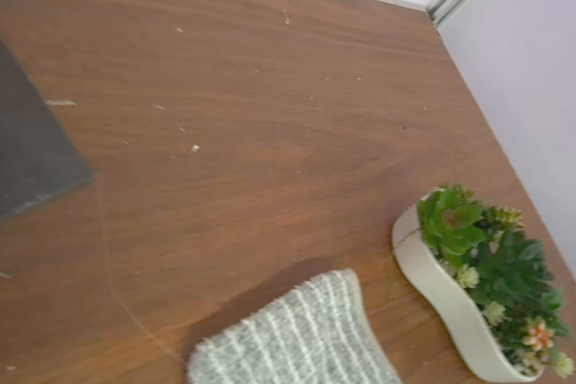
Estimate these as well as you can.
> From the point of view of a person staring straight into this camera, is the potted succulent seen at (470, 261) toward their left or right?
left
> If a crop box centered on the dishcloth seen at (295, 380) were slid until it was centered on the potted succulent seen at (470, 261), would it slide right or left?
right
